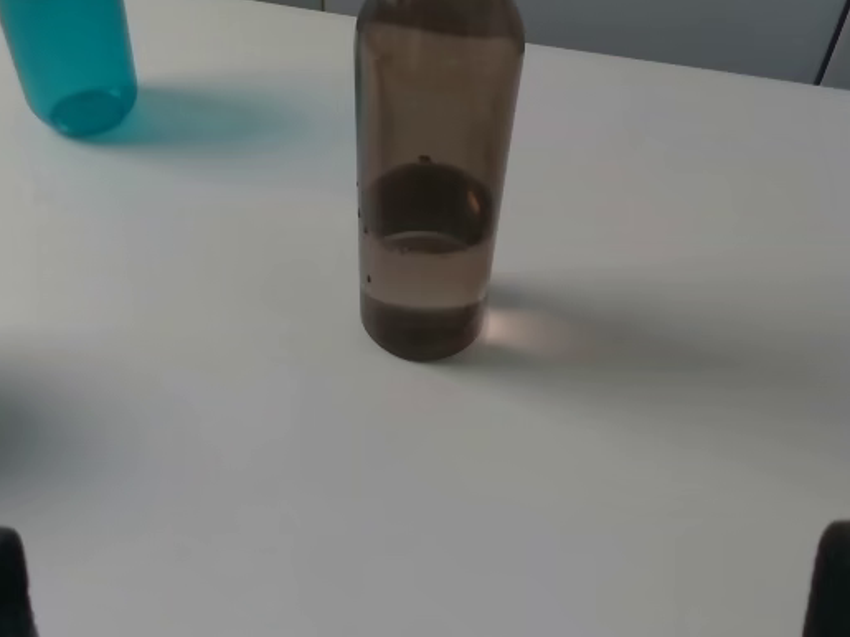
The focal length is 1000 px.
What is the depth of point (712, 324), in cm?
50.0
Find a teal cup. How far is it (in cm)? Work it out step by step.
Location: (61, 35)
Edges: (9, 52), (124, 14)
Size in the image = sqrt((124 - 9)**2 + (52 - 14)**2) = 121 px
Physical size ~ 6.4 cm
Depth = focal length * physical size / size in the image = 1000 * 6.4 / 121 = 52.9 cm
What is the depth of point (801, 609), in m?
0.399
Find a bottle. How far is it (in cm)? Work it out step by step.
Location: (434, 134)
Edges: (357, 131), (510, 131)
Size in the image = 510 - 357 = 153 px
Physical size ~ 5.9 cm
Depth = focal length * physical size / size in the image = 1000 * 5.9 / 153 = 38.6 cm
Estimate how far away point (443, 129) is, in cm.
37.0
